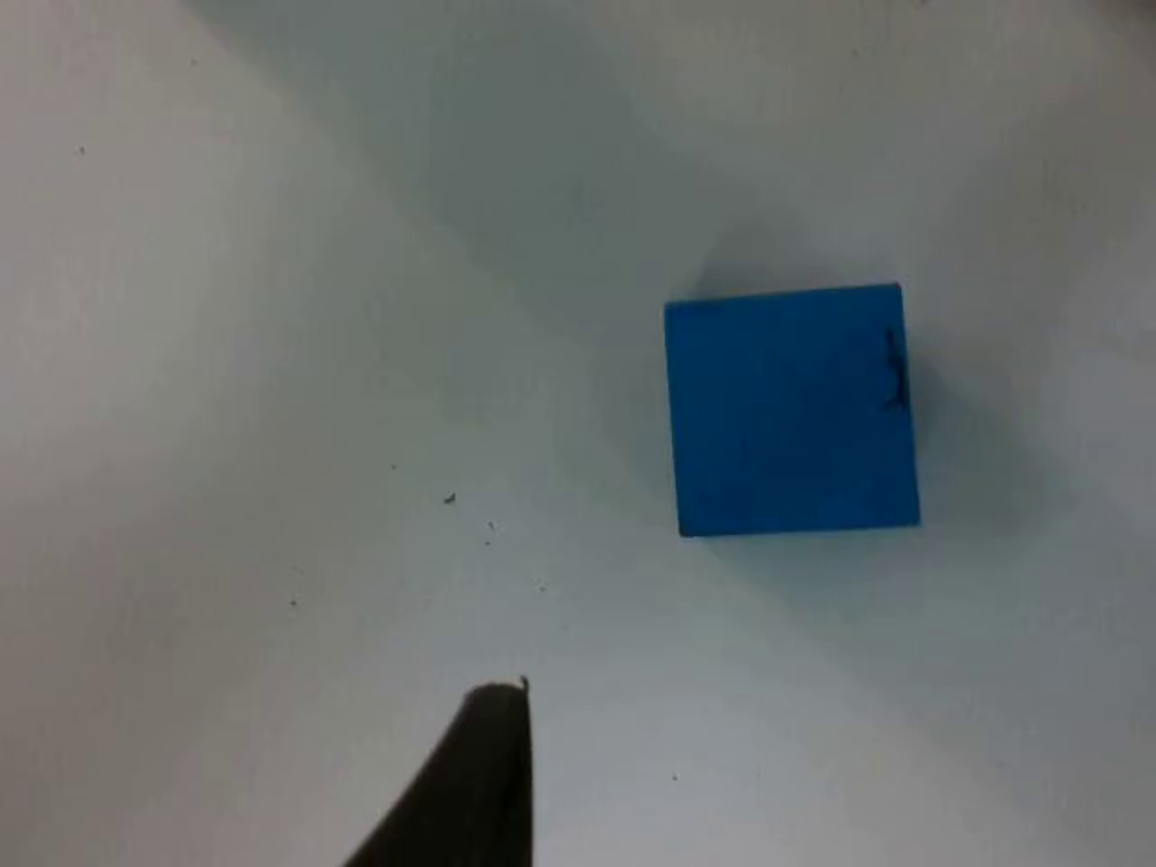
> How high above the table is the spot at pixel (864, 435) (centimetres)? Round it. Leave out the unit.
5
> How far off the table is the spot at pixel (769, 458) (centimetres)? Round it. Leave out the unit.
5
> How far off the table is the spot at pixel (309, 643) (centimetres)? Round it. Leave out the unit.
0
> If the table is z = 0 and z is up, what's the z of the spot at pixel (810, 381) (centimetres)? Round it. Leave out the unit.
5
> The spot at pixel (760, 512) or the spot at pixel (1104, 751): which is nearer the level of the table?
spot at pixel (1104, 751)
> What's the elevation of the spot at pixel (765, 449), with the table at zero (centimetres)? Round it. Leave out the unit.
5
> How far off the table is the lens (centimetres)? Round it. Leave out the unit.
28
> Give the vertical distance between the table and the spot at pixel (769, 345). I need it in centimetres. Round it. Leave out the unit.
5
